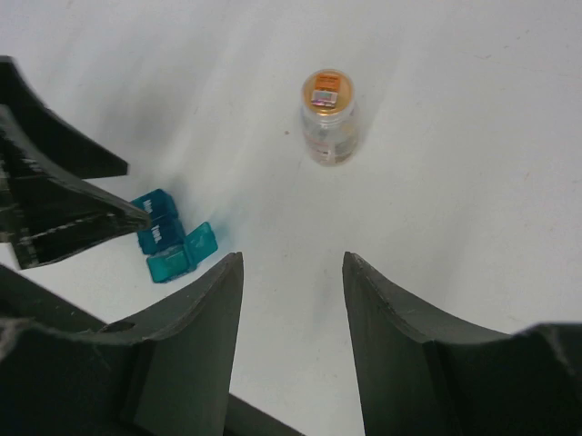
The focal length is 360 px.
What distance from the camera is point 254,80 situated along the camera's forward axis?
15.03 inches

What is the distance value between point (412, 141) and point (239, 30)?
0.230 metres

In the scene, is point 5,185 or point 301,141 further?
point 301,141

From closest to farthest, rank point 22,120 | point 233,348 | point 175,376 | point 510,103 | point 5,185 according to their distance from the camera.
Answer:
point 175,376, point 233,348, point 5,185, point 22,120, point 510,103

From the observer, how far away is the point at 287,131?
0.363 m

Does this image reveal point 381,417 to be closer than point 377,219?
Yes

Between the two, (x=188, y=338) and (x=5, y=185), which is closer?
(x=188, y=338)

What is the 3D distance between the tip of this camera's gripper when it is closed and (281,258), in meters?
0.190

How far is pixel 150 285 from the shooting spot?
353 mm

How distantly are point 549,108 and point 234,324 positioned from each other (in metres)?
0.357

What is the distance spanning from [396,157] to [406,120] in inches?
1.58

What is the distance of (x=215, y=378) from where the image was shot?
0.321 feet

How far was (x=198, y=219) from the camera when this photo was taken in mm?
359

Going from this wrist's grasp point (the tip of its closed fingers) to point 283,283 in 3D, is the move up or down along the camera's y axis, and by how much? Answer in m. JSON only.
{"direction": "down", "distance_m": 0.042}

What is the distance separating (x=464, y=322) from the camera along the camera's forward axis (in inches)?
3.09

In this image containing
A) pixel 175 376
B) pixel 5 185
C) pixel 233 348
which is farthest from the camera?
pixel 5 185

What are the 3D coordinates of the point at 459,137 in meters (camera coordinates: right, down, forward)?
(0.156, -0.079, 0.335)

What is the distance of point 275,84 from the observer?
1.236 ft

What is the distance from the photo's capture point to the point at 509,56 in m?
0.343

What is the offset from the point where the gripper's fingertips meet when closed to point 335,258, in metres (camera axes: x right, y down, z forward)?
(0.038, 0.018, 0.181)

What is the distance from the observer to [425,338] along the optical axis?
0.063 meters

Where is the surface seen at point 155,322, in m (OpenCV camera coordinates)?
(-0.031, 0.023, 0.078)

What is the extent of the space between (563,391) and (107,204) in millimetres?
274

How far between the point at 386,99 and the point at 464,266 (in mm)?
177

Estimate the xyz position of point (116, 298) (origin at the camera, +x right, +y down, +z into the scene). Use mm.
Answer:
(-179, 78, 355)

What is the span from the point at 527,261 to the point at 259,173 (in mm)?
256

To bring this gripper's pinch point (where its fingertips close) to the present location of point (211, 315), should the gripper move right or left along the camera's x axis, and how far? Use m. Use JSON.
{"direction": "left", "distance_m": 0.021}
